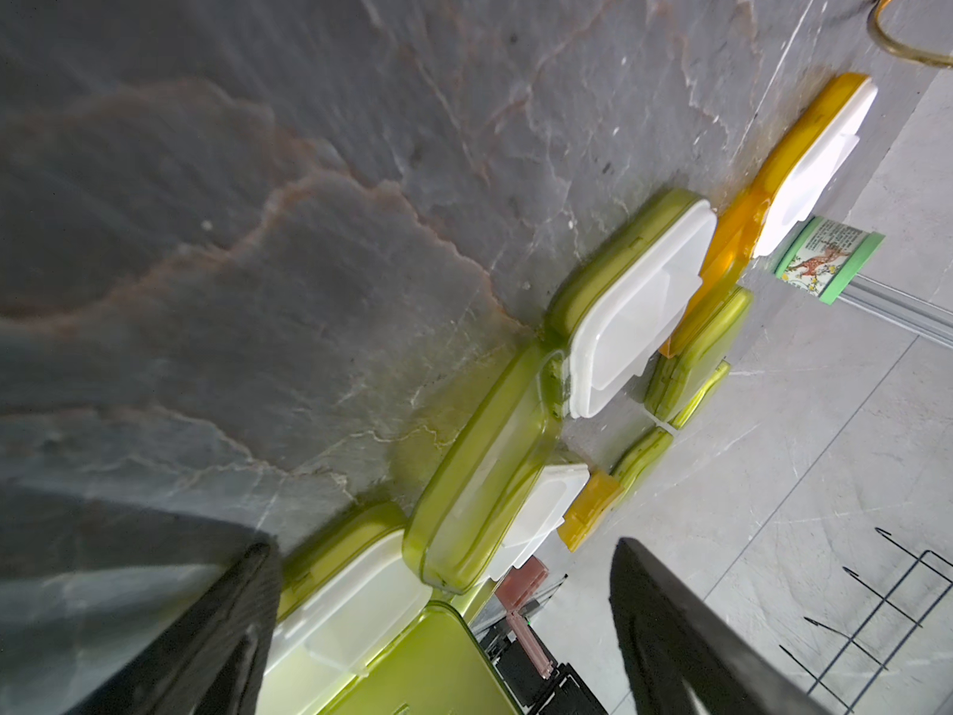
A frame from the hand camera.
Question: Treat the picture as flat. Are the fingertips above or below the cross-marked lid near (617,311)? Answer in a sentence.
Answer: The fingertips appear below the cross-marked lid near (617,311) in the picture.

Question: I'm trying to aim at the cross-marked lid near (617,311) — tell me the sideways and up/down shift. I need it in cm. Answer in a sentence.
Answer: Relative to where the gripper currently aims, the cross-marked lid near (617,311) lies 5.0 centimetres right and 4.3 centimetres up.

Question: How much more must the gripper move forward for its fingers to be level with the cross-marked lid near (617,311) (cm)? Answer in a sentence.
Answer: The forward offset of the cross-marked lid near (617,311) from the gripper's fingertips along the gripper's pointing direction is 4.4 centimetres.

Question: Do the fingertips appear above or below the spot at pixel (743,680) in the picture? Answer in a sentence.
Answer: The fingertips appear above the spot at pixel (743,680) in the picture.

